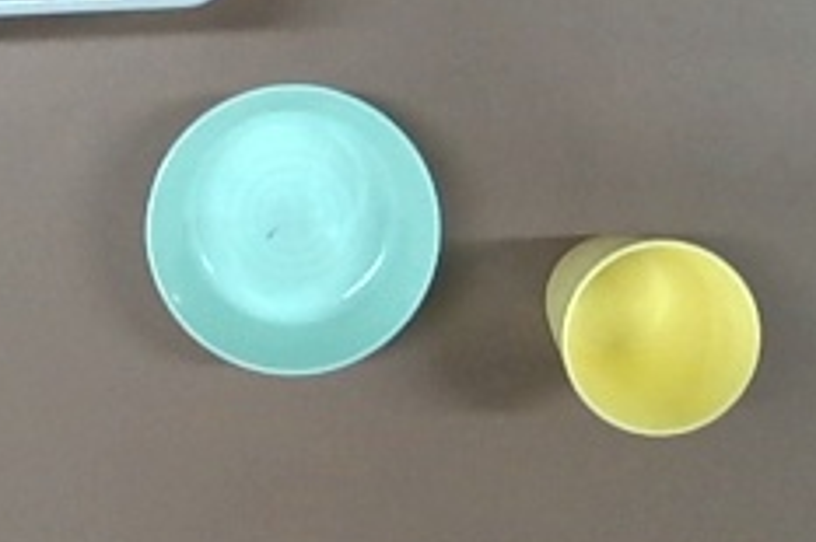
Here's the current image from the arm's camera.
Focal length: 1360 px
**Which side of the frame should the arm head for if it wants to avoid the yellow cup: left or right?**
left

**On which side should I place a label so it sits over the yellow cup, left or right?**
right

